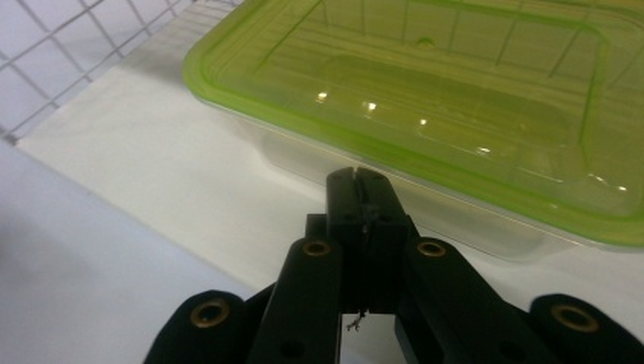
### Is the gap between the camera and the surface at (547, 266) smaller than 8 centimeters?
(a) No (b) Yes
a

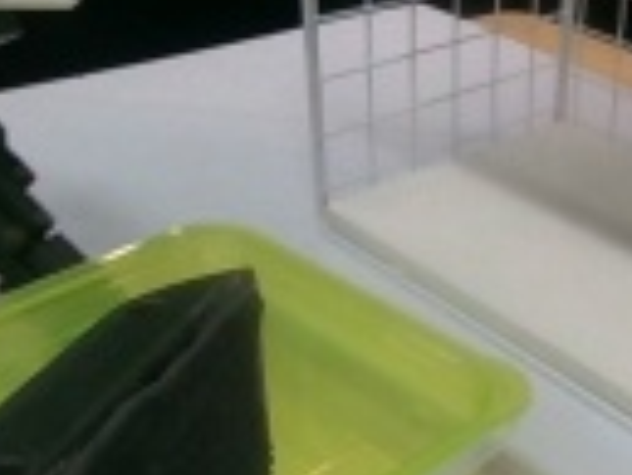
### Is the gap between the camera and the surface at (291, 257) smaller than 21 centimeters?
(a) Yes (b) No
b

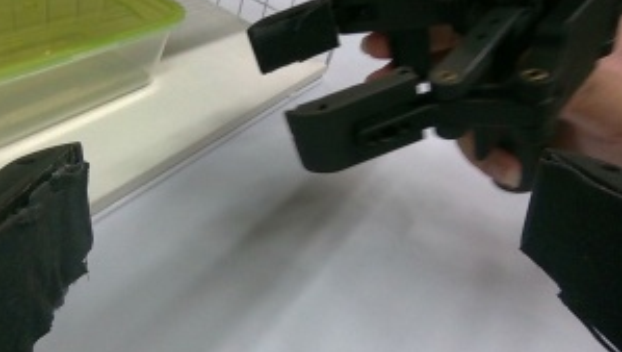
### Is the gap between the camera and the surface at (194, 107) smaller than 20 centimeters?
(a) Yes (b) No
b

